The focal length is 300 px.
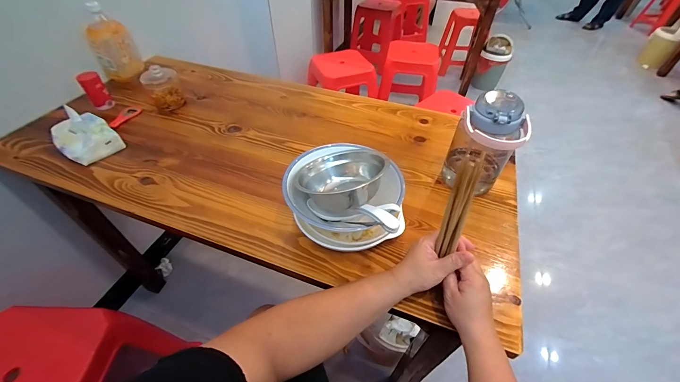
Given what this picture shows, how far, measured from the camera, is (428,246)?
0.429 metres

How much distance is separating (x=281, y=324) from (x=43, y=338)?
0.647m

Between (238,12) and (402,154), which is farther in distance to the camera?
(238,12)

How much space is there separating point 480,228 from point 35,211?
1.022 metres

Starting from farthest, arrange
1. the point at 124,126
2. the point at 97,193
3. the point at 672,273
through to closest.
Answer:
the point at 672,273 → the point at 124,126 → the point at 97,193

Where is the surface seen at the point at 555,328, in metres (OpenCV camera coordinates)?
(0.832, 0.529, 1.148)

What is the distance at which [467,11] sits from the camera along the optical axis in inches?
94.77

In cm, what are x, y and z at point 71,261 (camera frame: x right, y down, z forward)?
(-83.2, 22.0, 92.2)

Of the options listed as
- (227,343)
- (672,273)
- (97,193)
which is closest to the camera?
(227,343)

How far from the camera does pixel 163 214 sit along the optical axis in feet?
1.814

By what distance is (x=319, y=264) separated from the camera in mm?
502

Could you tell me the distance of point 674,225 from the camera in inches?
57.91

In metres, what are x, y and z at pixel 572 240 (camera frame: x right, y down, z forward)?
(1.128, 0.239, 1.443)

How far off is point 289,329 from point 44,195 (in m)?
0.718

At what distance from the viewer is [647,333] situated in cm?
114.7

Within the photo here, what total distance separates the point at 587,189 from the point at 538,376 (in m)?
1.125

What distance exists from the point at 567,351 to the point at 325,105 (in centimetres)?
124.4

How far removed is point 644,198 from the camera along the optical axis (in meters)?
1.591

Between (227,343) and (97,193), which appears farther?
(97,193)

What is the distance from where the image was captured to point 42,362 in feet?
2.065

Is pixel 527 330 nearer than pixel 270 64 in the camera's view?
Yes

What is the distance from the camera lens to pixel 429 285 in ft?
1.369

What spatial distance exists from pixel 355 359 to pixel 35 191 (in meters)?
1.035
